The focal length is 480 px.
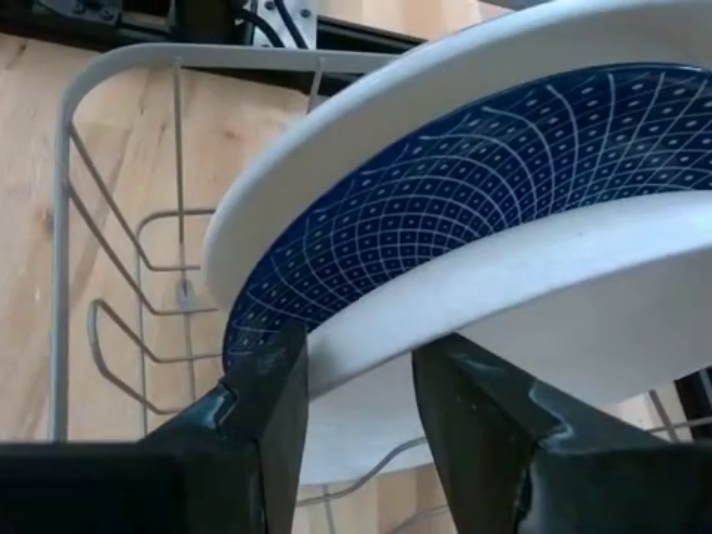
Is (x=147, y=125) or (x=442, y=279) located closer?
(x=442, y=279)

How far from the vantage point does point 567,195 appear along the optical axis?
144 mm

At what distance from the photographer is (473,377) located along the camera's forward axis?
0.077 metres

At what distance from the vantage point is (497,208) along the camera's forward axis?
0.469ft

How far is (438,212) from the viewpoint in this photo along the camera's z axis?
141mm

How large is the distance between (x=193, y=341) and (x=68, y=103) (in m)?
0.154

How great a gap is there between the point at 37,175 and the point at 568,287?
323mm

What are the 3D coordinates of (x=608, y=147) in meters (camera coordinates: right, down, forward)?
(0.068, -0.033, 0.136)

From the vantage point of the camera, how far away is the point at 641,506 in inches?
1.73

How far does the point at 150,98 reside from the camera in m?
0.346

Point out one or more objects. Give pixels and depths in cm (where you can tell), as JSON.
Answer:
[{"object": "dark blue patterned round plate", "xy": [488, 163], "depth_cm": 13.3}, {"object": "plain white round plate", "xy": [549, 297]}]

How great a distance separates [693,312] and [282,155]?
148 mm

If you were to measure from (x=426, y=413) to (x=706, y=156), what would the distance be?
0.116 meters

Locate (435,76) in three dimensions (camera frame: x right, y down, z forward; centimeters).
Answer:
(1.8, -4.5, 11.5)

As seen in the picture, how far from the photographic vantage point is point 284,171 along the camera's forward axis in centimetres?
12.9

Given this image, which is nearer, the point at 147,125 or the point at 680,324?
the point at 680,324

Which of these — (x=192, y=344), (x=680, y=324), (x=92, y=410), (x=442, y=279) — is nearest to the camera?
(x=442, y=279)

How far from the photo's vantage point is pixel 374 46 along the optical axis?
1.381 ft
